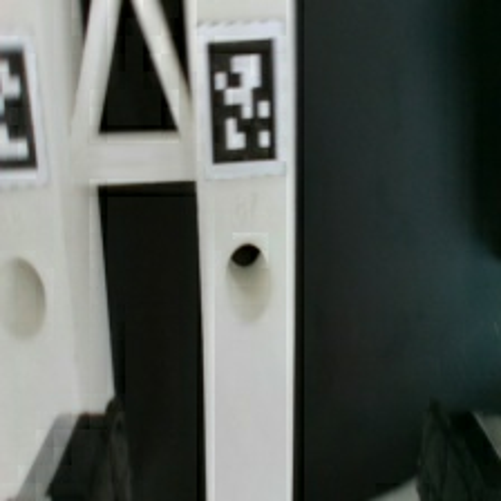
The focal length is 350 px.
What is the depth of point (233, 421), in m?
0.124
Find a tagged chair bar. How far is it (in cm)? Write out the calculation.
Location: (242, 336)
Edges: (204, 250), (294, 250)
Apparent size = 294 - 204 = 90 px
Actual size: about 2.9 cm
Distance = focal length * actual size / apparent size = 350 * 2.9 / 90 = 11.3 cm
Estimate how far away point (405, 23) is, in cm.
13.4
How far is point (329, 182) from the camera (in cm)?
14.2
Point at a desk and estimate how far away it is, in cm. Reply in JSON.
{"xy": [381, 224], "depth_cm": 14.6}
